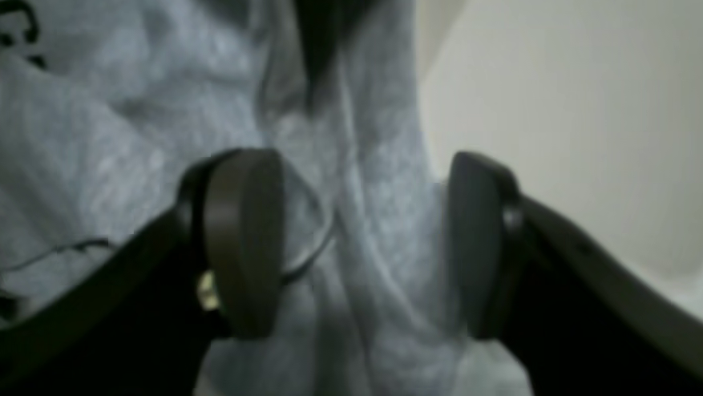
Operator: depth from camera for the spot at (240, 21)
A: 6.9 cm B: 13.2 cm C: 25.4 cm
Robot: B
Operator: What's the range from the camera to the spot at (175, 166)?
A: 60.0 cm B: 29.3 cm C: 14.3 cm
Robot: C
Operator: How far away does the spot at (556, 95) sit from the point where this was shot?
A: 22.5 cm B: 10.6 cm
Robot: B
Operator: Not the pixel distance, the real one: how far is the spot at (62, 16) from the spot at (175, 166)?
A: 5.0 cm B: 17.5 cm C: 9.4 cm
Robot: C
